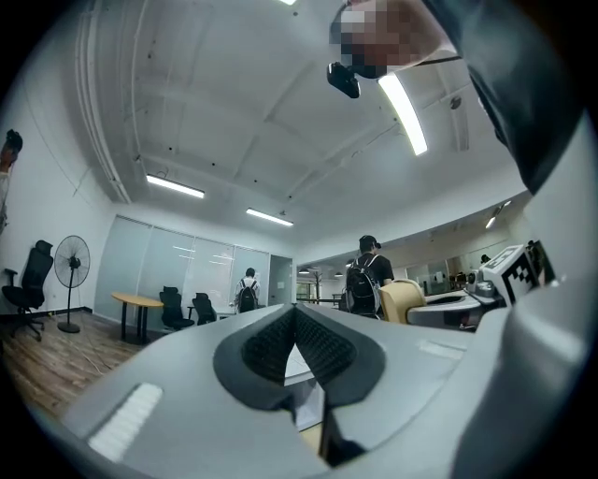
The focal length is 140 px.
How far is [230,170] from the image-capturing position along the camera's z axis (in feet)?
10.067

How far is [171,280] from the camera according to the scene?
262.1 cm

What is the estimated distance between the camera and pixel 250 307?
230.4cm

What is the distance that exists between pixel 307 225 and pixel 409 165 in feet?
12.355

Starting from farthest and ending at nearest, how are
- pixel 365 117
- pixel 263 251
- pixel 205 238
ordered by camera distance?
1. pixel 263 251
2. pixel 205 238
3. pixel 365 117

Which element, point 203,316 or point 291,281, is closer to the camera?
point 203,316

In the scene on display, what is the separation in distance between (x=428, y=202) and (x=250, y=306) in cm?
480.6

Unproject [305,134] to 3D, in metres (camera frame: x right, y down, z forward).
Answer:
(0.120, -1.991, 2.358)

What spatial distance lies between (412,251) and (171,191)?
23.929 feet

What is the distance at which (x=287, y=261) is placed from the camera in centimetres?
526.9

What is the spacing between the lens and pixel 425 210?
284.9cm

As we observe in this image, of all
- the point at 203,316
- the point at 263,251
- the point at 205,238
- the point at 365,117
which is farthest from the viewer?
the point at 263,251

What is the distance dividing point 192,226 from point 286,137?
3317 millimetres

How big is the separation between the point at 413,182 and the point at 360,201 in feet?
5.079

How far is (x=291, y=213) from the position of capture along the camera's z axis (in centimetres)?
465.2

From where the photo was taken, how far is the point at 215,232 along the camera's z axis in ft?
12.319

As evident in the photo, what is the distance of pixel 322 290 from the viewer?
5.056 m

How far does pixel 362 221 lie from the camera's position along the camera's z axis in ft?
13.161

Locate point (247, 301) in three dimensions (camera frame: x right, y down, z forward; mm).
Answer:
(-924, 1150, 2304)

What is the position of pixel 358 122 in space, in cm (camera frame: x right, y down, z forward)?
(107.7, -209.2, 201.6)

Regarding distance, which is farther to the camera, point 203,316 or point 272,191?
point 272,191

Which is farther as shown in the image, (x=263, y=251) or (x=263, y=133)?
(x=263, y=251)

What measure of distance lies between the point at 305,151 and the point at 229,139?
1.592m
